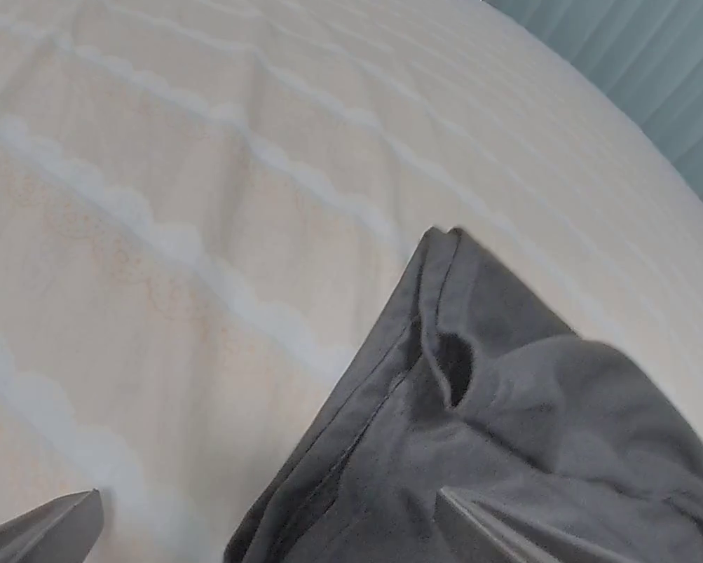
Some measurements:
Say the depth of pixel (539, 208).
28 cm
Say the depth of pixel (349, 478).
11 cm
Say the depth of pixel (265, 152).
18 cm
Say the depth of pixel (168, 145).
15 cm
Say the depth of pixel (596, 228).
32 cm
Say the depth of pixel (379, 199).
20 cm
